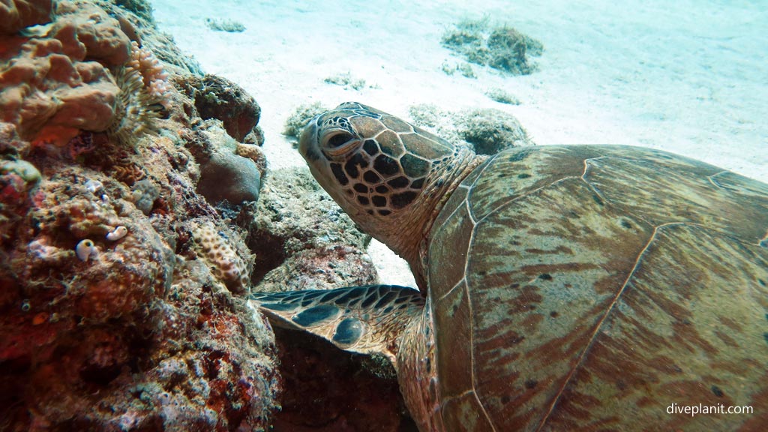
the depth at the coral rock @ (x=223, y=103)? Roughly 65.9 centimeters.
